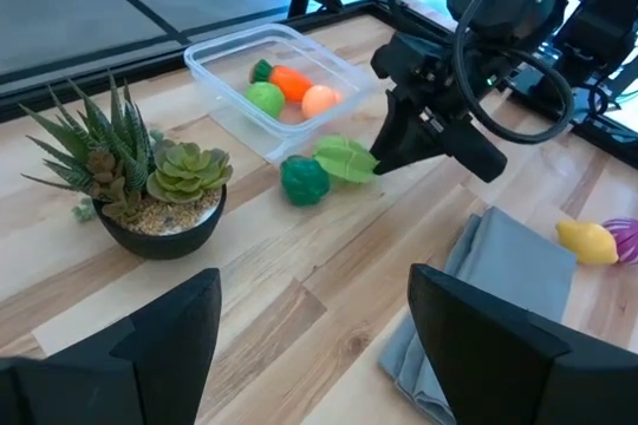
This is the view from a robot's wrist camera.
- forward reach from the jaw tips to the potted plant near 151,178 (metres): 0.180
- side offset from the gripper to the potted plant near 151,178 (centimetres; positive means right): -10.4
